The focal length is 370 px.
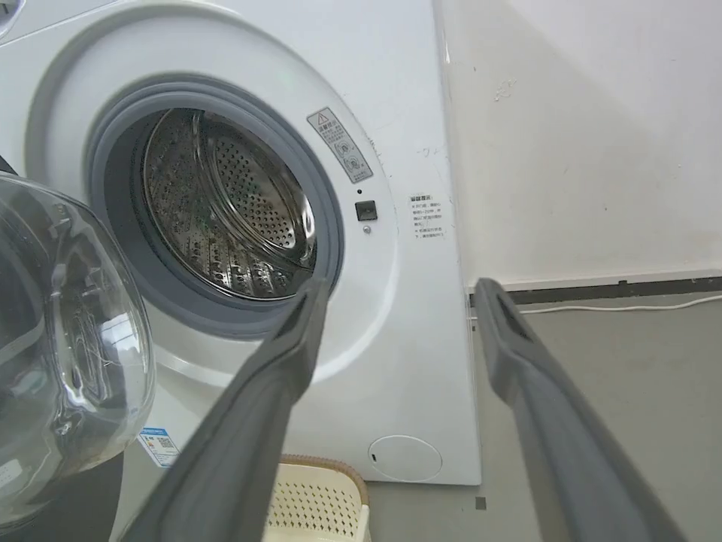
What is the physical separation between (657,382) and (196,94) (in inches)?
35.13

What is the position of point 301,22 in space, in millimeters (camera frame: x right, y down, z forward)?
(-52, -217, 323)

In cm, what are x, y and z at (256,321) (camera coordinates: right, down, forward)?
(-14.7, 7.2, 53.9)

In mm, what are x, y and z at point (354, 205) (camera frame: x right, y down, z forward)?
(-7, -73, 409)

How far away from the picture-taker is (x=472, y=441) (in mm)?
515

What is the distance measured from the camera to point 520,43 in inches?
27.80

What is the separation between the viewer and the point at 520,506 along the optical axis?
54.4 centimetres

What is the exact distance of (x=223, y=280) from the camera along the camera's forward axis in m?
0.614

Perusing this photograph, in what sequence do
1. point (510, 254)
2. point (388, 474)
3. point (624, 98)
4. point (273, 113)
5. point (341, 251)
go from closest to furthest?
point (273, 113), point (341, 251), point (388, 474), point (624, 98), point (510, 254)

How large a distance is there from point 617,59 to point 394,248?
2.183 ft

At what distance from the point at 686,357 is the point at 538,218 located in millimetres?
423

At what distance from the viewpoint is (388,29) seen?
0.308 m

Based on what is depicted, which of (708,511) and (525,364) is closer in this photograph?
(525,364)

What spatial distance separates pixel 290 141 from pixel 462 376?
34.3cm

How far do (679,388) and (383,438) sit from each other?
1.910ft

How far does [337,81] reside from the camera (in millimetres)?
337

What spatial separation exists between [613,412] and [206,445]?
78.5 centimetres

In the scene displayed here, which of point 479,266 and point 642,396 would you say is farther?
point 479,266

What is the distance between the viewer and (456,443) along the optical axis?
52.3 cm

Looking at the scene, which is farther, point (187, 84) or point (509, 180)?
point (509, 180)

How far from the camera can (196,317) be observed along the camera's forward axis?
549 millimetres

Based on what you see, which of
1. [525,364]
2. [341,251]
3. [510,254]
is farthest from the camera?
[510,254]

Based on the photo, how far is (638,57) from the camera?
66.6 cm
